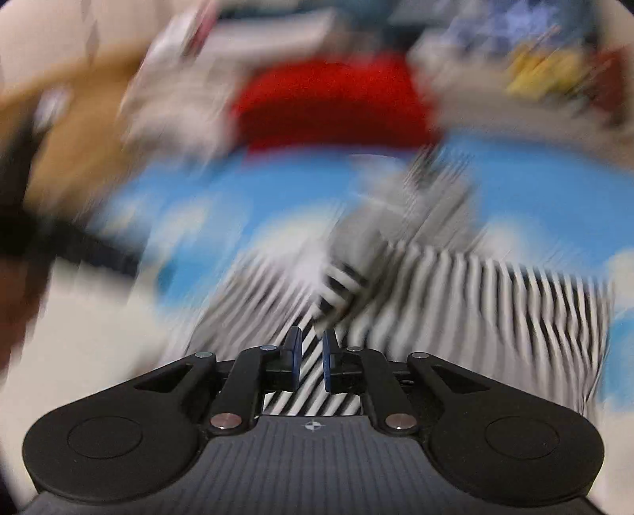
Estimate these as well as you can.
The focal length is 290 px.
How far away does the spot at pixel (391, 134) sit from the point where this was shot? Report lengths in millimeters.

696

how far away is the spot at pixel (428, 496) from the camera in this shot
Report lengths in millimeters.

35

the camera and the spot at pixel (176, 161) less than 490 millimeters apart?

no

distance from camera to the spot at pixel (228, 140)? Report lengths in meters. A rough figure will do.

0.88

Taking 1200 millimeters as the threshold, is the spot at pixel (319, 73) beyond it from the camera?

no

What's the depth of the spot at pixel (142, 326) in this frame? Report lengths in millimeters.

384

